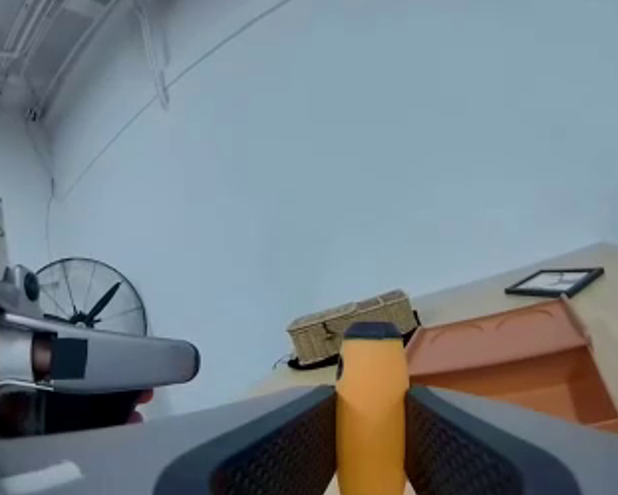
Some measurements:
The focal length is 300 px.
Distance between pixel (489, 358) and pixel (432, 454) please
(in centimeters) 29.3 centimeters.
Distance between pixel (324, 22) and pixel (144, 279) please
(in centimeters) 164.6 centimeters.
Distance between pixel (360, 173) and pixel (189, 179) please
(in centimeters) 88.1 centimeters.
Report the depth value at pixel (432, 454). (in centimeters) 7.8 centimeters.
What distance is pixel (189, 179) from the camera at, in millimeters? 1464 millimeters.
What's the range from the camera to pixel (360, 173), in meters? 1.040 meters.
